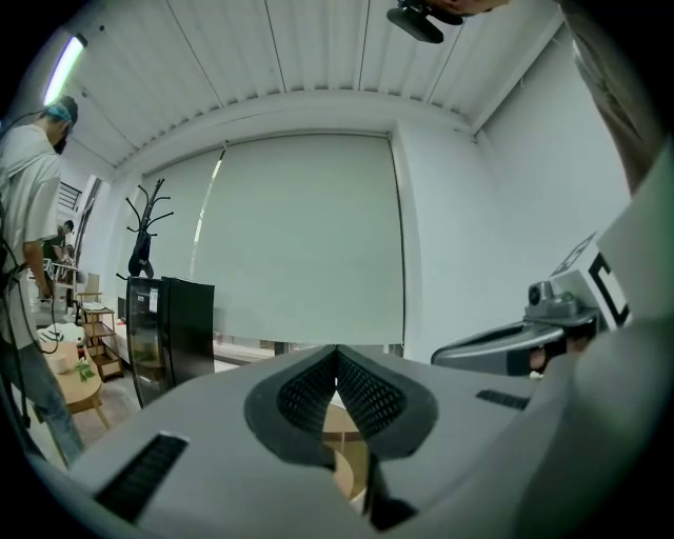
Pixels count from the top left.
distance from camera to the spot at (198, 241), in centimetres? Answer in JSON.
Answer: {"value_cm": 112.7}
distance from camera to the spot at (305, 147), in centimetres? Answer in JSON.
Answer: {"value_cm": 126.8}
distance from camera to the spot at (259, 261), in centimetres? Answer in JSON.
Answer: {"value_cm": 111.1}
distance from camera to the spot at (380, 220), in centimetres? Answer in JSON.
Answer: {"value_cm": 117.1}
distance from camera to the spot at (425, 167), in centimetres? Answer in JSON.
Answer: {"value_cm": 103.5}
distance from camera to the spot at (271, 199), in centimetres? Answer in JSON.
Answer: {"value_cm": 118.3}
